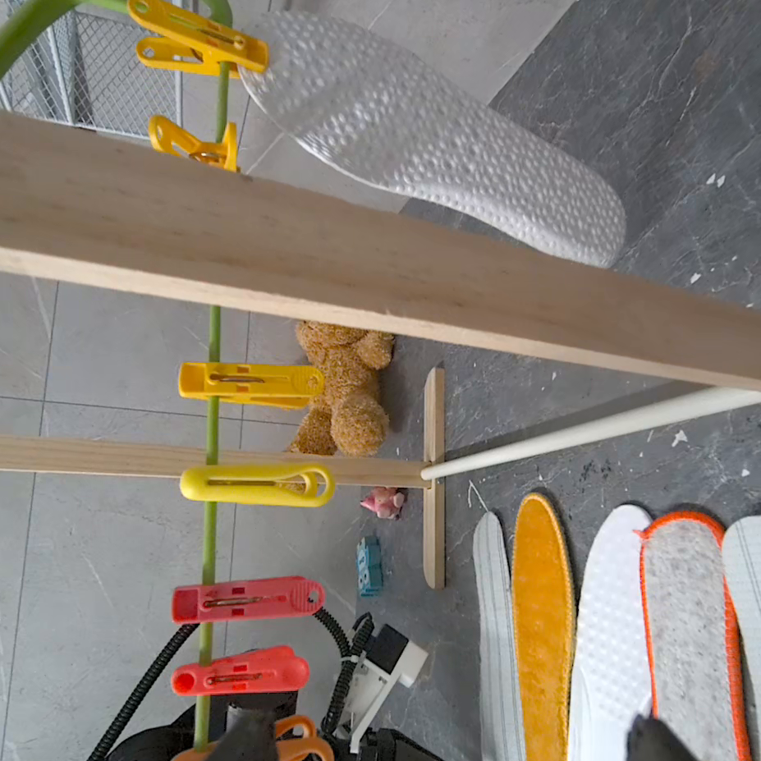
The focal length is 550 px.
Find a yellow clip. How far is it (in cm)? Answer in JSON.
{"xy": [275, 484], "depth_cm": 22.5}
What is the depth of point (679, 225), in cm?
34.6
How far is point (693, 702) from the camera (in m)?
0.300
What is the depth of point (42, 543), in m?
0.720
